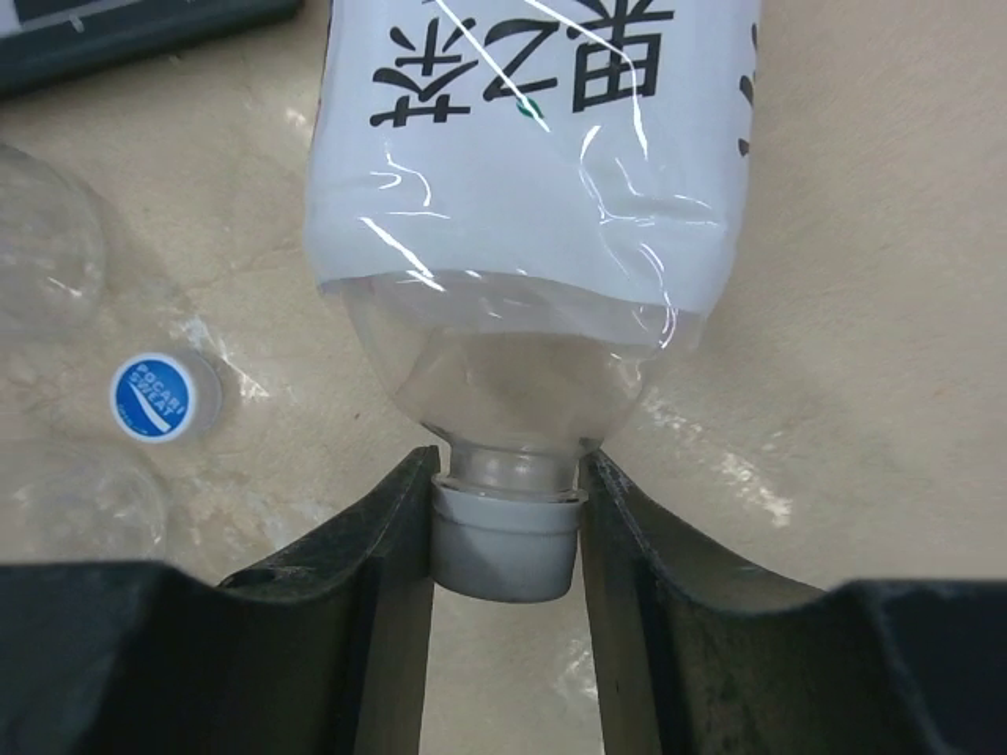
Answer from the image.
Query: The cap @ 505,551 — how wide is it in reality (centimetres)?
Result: 1.9 cm.
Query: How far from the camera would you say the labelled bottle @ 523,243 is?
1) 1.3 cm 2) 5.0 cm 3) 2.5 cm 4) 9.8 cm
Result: 4) 9.8 cm
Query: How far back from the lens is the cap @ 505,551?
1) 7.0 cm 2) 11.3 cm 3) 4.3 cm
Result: 2) 11.3 cm
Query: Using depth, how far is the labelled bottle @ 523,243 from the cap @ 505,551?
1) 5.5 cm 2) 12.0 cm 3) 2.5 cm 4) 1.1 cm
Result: 1) 5.5 cm
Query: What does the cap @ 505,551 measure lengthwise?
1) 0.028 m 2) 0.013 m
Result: 1) 0.028 m
